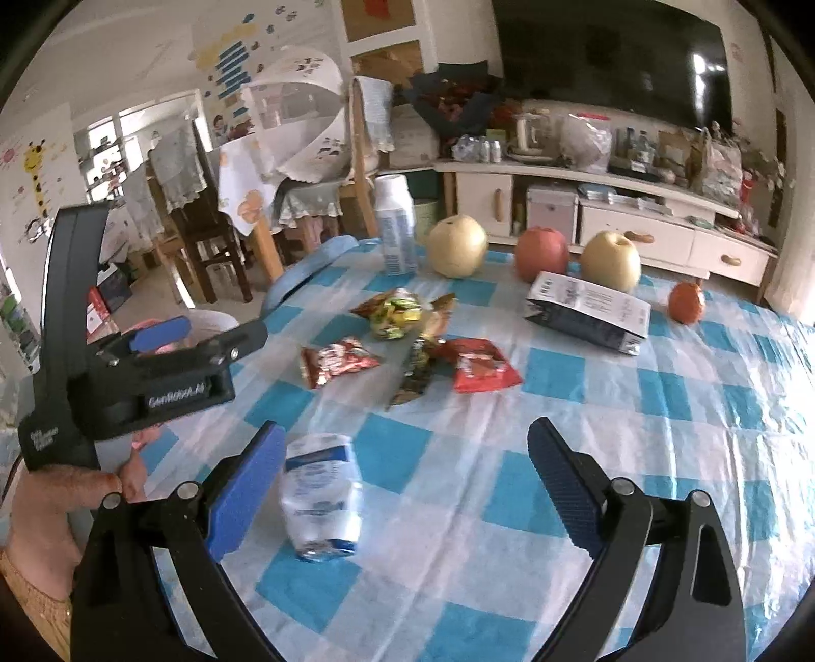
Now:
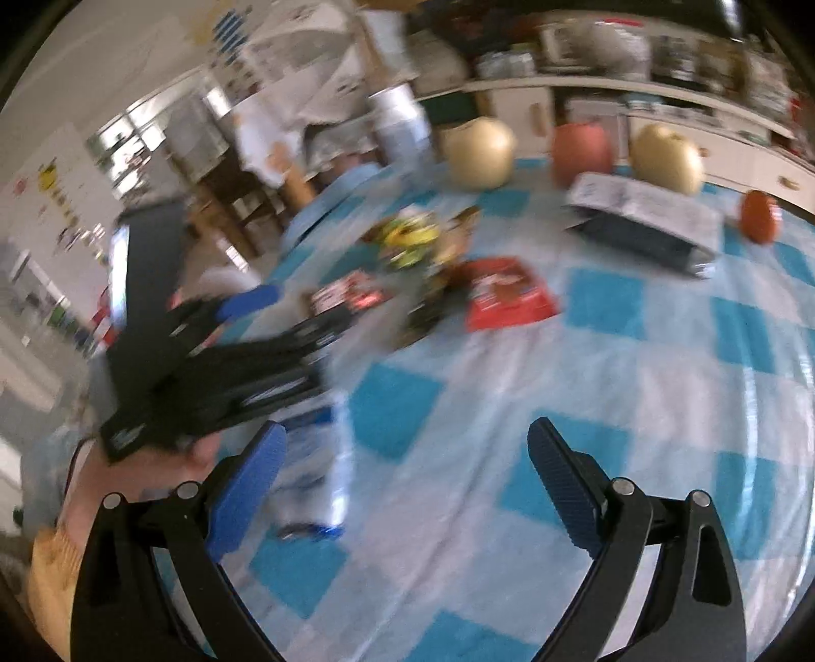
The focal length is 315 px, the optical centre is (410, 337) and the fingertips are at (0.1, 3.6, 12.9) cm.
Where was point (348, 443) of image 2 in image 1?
[357, 477]
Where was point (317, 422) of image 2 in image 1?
[331, 459]
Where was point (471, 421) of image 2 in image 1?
[456, 460]
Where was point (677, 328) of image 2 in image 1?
[609, 392]
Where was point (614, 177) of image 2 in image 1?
[567, 277]
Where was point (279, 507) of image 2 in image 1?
[297, 529]
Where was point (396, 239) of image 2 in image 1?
[391, 315]
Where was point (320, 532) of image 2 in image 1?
[334, 551]
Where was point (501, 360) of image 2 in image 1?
[475, 417]
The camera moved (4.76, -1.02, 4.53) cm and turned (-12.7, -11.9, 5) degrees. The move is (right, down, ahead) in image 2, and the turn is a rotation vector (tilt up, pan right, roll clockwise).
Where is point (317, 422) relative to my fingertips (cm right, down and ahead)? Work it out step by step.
Match in image 1: (331, 459)
Lens distortion: small
With the camera's turn undone = (331, 459) rotated by (12.7, 11.9, -5) degrees = (408, 385)
Parallax in x = 408 - 317 = 91 px
Pixels from centre = 408 - 410 = -2 px
Depth = (focal length * move right - pixels from centre * move ahead) / parallax = (315 * 4.76 - (-2) * 4.53) / 91 = (1499.4 - (-9.06)) / 91 = 1508.46 / 91 = 16.6 cm
Right of the camera ≈ -5.2 cm
Down from the camera ≈ 4.8 cm
From the fingertips = (right, down, depth) - fingertips = (-5.2, 4.8, 16.6) - (0.1, 3.6, 12.9) = (-5.3, 1.2, 3.7) cm
Between the fingers? no
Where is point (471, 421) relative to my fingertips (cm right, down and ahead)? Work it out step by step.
Match in image 1: (456, 460)
Lens distortion: small
With the camera's turn undone = (456, 460) rotated by (12.7, 11.9, -5) degrees = (529, 382)
Parallax in x = 529 - 471 = 58 px
Pixels from centre = 529 - 410 = 119 px
Depth = (focal length * move right - pixels from centre * move ahead) / parallax = (315 * 4.76 - 119 * 4.53) / 58 = (1499.4 - 539.07) / 58 = 960.33 / 58 = 16.6 cm
Right of the camera ≈ 3.4 cm
Down from the camera ≈ 4.6 cm
From the fingertips = (right, down, depth) - fingertips = (3.4, 4.6, 16.6) - (0.1, 3.6, 12.9) = (3.3, 1.0, 3.7) cm
Between the fingers? no
